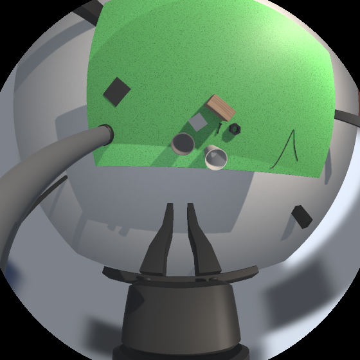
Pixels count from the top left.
**Please find the distance between the nut at (237, 128) and the gripper's fingertips.**
About 16.2 inches.

**Identify whether the end effector should move up or down in the wrist image to point at the block at (220, 108).**
Up.

**Need the left-right offset of the block at (220, 108) wrt the fingertips.**
4.8 inches to the right.

